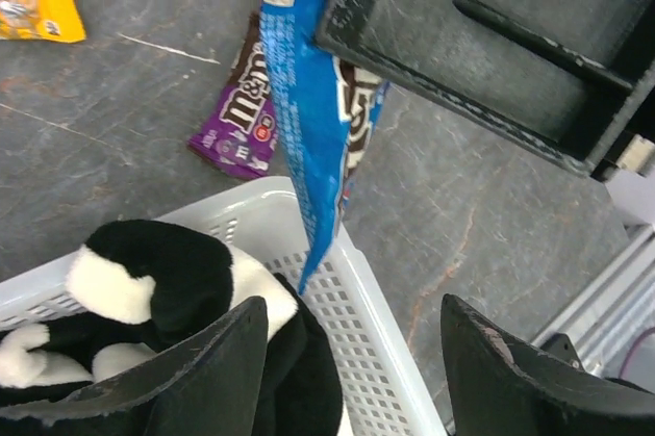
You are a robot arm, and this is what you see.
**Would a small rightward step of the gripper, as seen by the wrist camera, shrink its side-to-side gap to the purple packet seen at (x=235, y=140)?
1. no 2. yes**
1

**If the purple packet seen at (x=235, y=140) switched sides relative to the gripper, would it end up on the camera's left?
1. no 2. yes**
1

